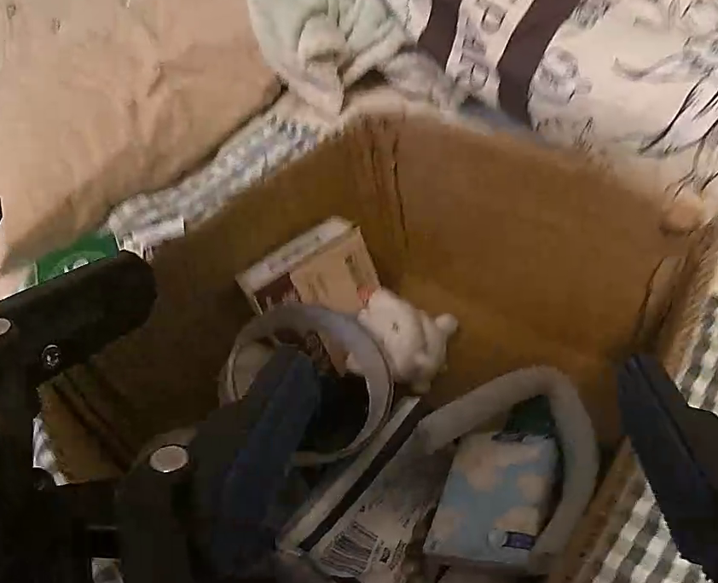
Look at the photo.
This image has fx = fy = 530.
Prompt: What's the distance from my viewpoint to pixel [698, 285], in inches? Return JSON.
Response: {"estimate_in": 7.4}

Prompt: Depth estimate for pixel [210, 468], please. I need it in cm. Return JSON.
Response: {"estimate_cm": 8.3}

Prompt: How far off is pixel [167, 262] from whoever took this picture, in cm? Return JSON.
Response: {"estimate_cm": 26.3}

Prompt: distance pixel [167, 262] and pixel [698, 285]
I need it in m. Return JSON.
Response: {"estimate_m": 0.253}

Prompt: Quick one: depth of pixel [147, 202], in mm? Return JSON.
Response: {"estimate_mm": 510}

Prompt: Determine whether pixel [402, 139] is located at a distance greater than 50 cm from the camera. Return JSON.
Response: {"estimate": false}

